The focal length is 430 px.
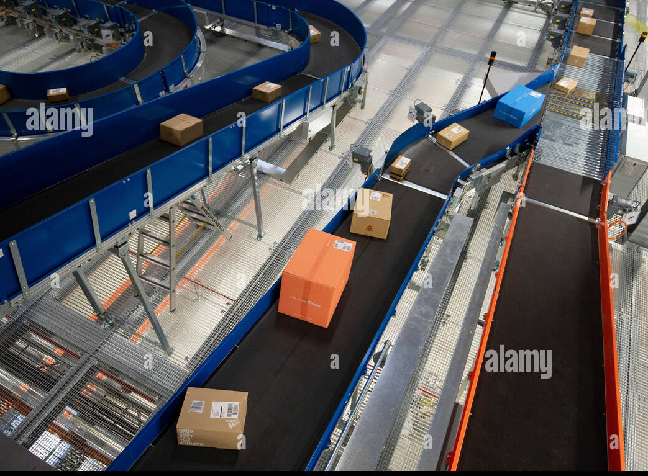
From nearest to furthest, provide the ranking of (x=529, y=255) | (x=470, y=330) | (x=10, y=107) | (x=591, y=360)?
(x=470, y=330) → (x=591, y=360) → (x=529, y=255) → (x=10, y=107)

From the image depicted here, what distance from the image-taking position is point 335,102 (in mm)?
7771

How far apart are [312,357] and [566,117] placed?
593cm

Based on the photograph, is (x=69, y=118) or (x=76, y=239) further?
(x=69, y=118)

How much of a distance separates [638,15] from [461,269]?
1462cm

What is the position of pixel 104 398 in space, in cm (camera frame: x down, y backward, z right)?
(181, -501, -248)

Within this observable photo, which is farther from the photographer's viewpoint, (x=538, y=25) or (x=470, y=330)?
(x=538, y=25)

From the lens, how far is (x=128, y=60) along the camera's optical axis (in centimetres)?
830

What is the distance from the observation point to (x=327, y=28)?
9.57 meters

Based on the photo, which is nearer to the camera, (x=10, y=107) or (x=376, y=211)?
(x=376, y=211)

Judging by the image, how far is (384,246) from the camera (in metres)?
4.94

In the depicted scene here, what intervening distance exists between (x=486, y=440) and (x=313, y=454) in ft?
4.31

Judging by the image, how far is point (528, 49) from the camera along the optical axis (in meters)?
12.2

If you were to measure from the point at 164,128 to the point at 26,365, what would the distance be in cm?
327

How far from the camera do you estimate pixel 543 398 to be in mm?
3545

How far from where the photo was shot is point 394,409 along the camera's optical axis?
2.54 metres

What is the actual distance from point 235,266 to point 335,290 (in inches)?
115

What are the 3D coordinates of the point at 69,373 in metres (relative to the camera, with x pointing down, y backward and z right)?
(1.56, -5.11, -2.93)

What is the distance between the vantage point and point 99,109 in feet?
22.5

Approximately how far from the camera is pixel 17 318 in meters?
5.55

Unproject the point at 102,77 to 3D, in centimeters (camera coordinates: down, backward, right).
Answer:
(-291, -792, -401)

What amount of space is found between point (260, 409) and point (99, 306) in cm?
305

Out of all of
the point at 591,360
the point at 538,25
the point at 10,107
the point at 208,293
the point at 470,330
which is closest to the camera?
the point at 470,330
